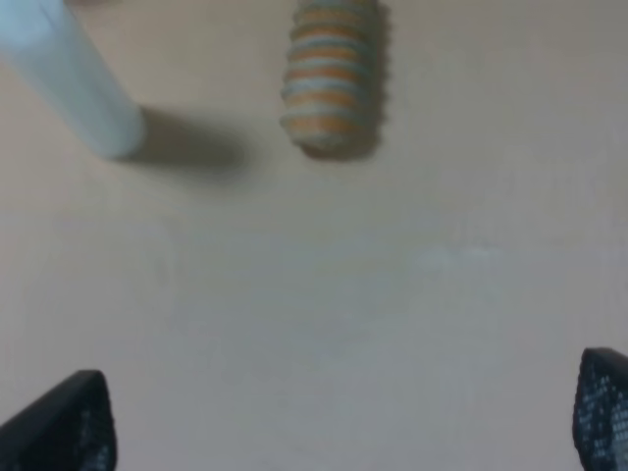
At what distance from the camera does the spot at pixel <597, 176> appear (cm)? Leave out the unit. 42.4
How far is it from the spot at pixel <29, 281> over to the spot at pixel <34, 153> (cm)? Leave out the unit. 10.2
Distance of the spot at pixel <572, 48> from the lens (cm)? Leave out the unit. 46.1
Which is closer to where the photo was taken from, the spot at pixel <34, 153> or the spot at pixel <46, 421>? spot at pixel <46, 421>
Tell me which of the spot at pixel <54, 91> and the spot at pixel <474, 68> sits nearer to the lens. spot at pixel <54, 91>
